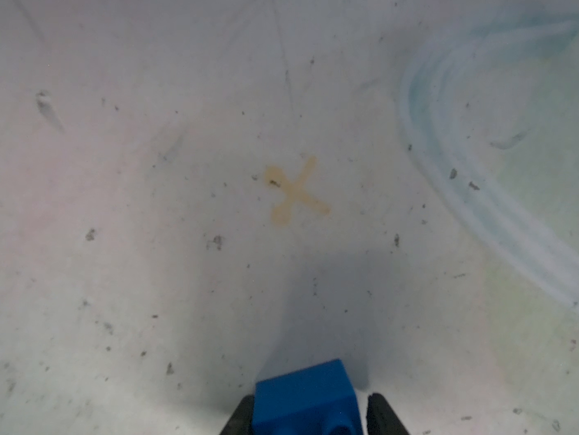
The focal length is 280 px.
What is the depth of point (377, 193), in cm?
9.5
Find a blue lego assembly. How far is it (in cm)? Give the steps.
Location: (306, 412)
Opposite edges: (253, 434), (359, 413)
Apparent size = √((359 − 253)² + (434 − 413)²) = 108 px
True size ≈ 3.0 cm
Depth = focal length × true size ÷ apparent size = 280 × 3.0 ÷ 108 = 7.8 cm
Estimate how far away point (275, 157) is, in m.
0.089
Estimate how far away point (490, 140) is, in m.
0.097
